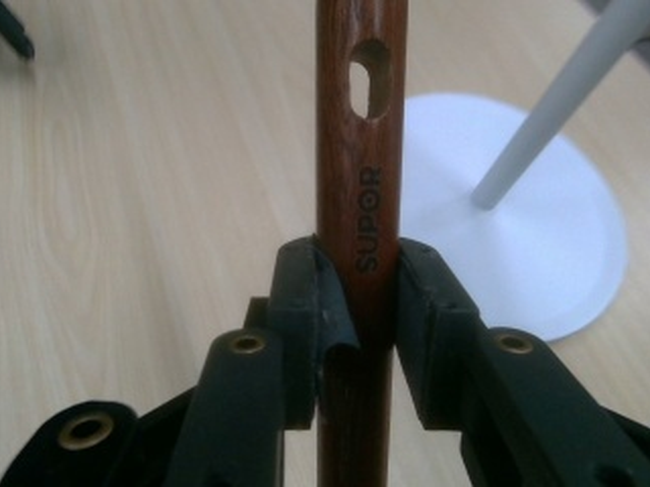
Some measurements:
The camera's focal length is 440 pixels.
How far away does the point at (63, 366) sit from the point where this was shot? 9.6 inches
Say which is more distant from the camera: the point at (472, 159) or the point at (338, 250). the point at (472, 159)
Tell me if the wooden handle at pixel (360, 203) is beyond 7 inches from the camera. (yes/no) no
